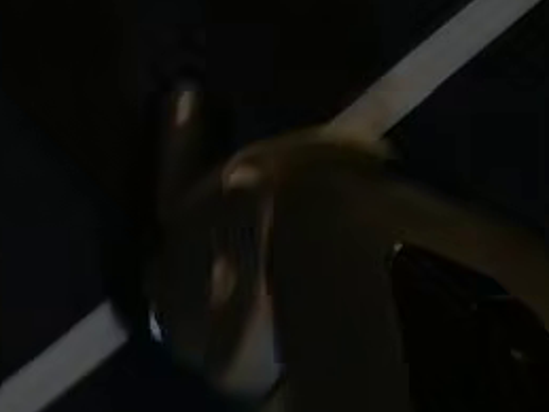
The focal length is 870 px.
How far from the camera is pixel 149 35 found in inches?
22.79

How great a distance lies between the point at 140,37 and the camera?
57.7cm

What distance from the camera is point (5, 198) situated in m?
0.562

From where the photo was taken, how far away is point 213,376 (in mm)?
470

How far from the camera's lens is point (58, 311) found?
0.575 metres

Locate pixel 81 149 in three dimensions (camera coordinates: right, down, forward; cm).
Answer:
(-13.0, -3.8, 56.9)

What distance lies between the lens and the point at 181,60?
0.585m

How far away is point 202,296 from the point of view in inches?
17.05

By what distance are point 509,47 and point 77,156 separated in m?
0.348

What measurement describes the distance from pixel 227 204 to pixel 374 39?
29.8cm

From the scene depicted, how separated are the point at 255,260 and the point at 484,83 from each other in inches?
17.07

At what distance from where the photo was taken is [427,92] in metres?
0.667

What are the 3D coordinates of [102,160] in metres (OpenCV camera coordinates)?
(-0.116, -0.031, 0.572)

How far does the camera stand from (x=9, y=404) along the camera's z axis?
0.586 meters

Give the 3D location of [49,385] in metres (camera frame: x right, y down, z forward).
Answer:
(-0.156, 0.125, 0.586)
